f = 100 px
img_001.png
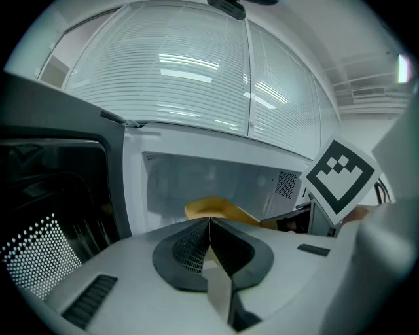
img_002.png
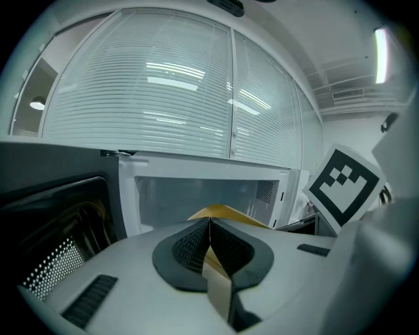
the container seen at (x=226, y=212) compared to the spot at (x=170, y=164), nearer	spot at (x=170, y=164)
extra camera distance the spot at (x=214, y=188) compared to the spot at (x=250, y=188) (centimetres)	15
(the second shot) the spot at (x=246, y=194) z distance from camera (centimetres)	30
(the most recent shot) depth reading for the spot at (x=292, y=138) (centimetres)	80
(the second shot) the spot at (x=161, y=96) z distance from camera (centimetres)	36
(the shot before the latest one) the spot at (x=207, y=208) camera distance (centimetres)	22
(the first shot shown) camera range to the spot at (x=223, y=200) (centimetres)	22
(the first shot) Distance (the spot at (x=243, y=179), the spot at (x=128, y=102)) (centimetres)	59
